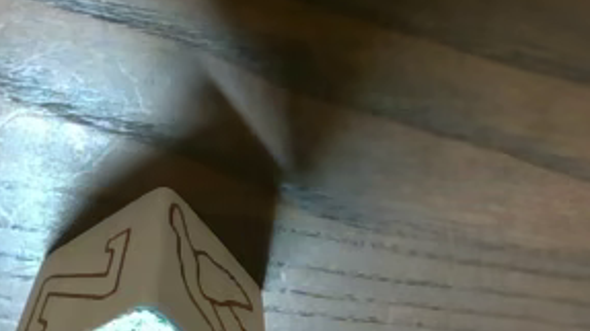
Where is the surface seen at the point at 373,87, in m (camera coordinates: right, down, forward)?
(0.012, -0.012, 0.105)

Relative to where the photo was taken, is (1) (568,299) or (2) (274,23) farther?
(1) (568,299)

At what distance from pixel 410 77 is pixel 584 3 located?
2.6cm

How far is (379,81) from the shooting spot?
0.342 ft

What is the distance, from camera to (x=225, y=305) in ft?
0.339

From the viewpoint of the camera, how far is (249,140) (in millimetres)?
108

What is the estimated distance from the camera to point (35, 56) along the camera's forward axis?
98mm

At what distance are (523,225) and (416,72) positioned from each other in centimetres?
3.6

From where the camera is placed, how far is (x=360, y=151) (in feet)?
0.360

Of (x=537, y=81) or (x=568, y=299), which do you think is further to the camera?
(x=568, y=299)

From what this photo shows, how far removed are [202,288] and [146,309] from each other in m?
0.015

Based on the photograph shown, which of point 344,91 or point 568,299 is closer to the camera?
point 344,91

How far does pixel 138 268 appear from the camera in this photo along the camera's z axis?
9.4cm

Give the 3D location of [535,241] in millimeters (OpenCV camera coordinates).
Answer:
(42, 14, 121)

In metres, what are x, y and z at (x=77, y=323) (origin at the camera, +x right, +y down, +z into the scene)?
(-0.031, 0.022, 0.091)

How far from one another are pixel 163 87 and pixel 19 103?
23 mm

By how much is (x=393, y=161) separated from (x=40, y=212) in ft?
0.198

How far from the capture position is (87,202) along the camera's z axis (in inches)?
4.37

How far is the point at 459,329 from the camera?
0.130 m

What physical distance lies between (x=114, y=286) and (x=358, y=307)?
0.051m

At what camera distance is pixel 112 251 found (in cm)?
10.2
